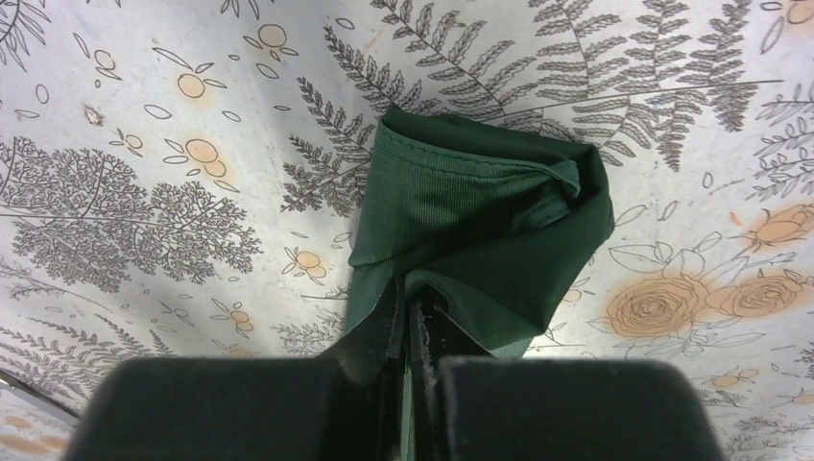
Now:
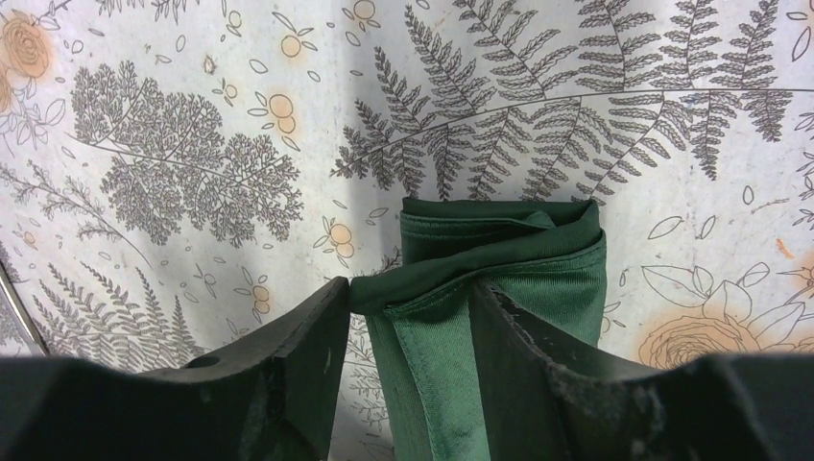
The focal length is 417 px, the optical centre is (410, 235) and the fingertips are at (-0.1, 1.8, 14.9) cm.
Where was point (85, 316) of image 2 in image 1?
[58, 358]
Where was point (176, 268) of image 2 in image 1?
[140, 308]
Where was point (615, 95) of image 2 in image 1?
[579, 103]
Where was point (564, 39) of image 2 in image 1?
[520, 51]
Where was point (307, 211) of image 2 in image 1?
[266, 245]
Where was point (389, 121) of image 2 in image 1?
[333, 153]
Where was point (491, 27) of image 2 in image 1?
[434, 44]
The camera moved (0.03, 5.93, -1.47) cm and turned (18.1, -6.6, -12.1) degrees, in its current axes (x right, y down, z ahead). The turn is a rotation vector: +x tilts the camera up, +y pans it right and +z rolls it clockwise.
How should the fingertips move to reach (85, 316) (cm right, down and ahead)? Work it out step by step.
Match in image 1: (58, 358)
Lens distortion: small
With the camera's turn undone = (58, 358) rotated by (-18.1, 6.6, 12.1) degrees = (67, 420)
Shift in y = 420 − 316 = 104 px
Pixels from centre = 420 − 235 = 185 px
Depth = (focal length × move down − pixels from centre × move ahead) / shift = (417 × 5.93 − 185 × (-1.47)) / 104 = (2472.81 − (-271.95)) / 104 = 2744.76 / 104 = 26.4 cm
Right of the camera ≈ -20.9 cm
Down from the camera ≈ 5.2 cm
Offset = (right, down, depth) − fingertips = (-20.9, 5.2, 26.4) − (-0.1, 1.8, 14.9) = (-20.8, 3.4, 11.5) cm
Would the fingertips close on that exact spot? no
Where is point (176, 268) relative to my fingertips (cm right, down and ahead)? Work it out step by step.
Match in image 1: (140, 308)
Lens distortion: small
With the camera's turn undone = (140, 308) rotated by (-18.1, 6.6, 12.1) degrees = (161, 387)
Shift in y = 387 − 268 = 119 px
Pixels from centre = 387 − 235 = 152 px
Depth = (focal length × move down − pixels from centre × move ahead) / shift = (417 × 5.93 − 152 × (-1.47)) / 119 = (2472.81 − (-223.44)) / 119 = 2696.25 / 119 = 22.7 cm
Right of the camera ≈ -13.0 cm
Down from the camera ≈ 1.8 cm
Offset = (right, down, depth) − fingertips = (-13.0, 1.8, 22.7) − (-0.1, 1.8, 14.9) = (-12.9, 0.0, 7.8) cm
Would the fingertips close on that exact spot? no
